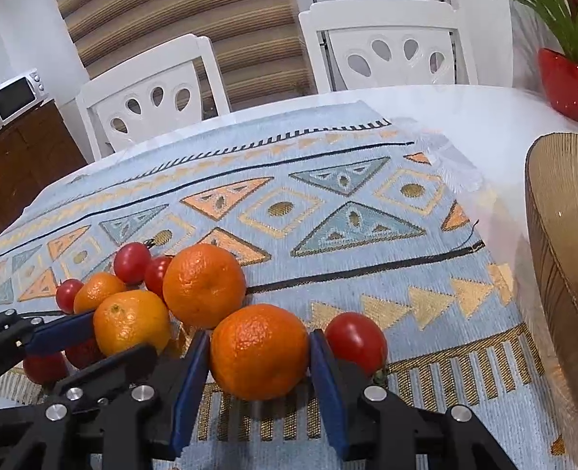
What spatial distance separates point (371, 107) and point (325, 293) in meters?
0.30

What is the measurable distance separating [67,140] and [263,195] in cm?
184.6

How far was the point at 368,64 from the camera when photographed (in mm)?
509

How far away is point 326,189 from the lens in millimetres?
225

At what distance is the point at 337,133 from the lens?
11.50 inches

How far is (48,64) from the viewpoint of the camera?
117.9cm

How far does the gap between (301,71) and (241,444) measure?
5.642 ft

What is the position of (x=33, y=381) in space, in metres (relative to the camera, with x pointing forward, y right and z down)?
(0.124, -0.168, 0.094)

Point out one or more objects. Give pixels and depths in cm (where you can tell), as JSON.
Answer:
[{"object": "bowl", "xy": [556, 245]}, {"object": "tomato", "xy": [356, 341], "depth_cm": 11.4}]

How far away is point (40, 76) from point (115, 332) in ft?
6.75

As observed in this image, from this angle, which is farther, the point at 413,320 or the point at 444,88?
the point at 444,88

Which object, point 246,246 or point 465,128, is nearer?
point 246,246

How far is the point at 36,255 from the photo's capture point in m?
0.27

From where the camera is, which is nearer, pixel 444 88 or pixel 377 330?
pixel 377 330

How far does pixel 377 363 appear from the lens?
11.2 cm

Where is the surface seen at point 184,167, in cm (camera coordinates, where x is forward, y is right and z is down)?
(30.7, -11.3, -7.6)

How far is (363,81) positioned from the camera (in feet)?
1.72

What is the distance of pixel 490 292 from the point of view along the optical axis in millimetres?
135
